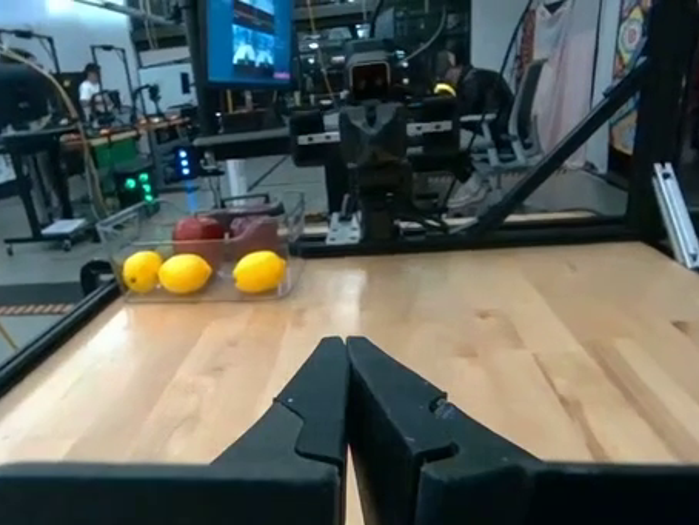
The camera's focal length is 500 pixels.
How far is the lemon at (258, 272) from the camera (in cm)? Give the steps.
Real span: about 6.4 cm
Opposite edges: (233, 272), (284, 272)
Apparent span = 284 - 233 = 51 px
Distance from the camera = focal length * real span / apparent span = 500 * 6.4 / 51 = 62.7 cm
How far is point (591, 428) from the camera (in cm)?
34.9
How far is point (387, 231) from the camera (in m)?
0.746
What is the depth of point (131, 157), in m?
5.151
